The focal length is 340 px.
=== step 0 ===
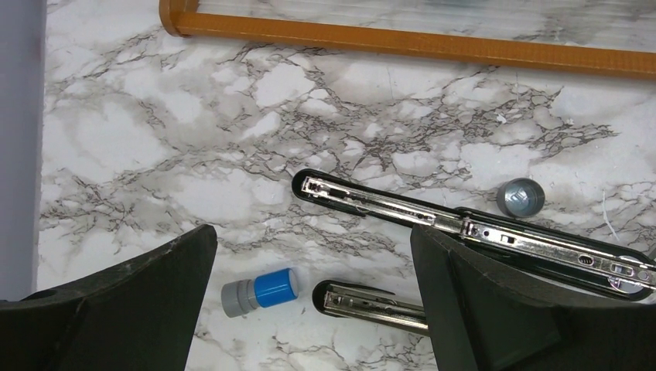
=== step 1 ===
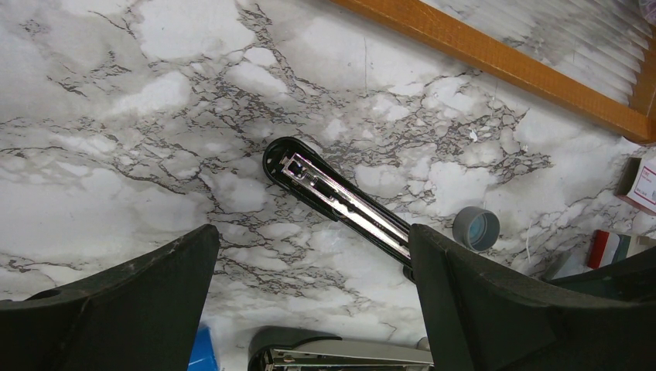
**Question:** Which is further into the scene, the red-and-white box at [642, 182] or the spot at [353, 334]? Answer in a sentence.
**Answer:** The red-and-white box at [642, 182] is the more distant one.

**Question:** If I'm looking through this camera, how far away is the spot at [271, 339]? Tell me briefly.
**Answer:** Looks like 21.0 cm.

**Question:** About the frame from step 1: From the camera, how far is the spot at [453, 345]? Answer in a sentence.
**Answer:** Its depth is about 10.0 cm.

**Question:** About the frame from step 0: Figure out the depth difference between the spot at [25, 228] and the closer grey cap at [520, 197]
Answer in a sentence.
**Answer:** The gap is 9.8 cm.

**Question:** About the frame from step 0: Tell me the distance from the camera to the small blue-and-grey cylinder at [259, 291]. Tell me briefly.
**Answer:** 27.6 cm, roughly.

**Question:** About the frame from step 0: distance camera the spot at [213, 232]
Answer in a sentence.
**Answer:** That's 14.6 cm.

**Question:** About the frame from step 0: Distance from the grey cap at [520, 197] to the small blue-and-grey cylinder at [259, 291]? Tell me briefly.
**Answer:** Straight line: 22.5 cm.

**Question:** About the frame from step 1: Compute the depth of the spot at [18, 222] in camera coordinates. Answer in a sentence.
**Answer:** It's roughly 16.7 cm from the lens.

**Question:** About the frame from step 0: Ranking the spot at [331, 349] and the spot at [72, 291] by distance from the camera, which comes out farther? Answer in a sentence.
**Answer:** It's the spot at [331, 349].

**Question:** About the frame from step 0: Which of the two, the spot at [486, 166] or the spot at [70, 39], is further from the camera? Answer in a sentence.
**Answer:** The spot at [70, 39] is further away.

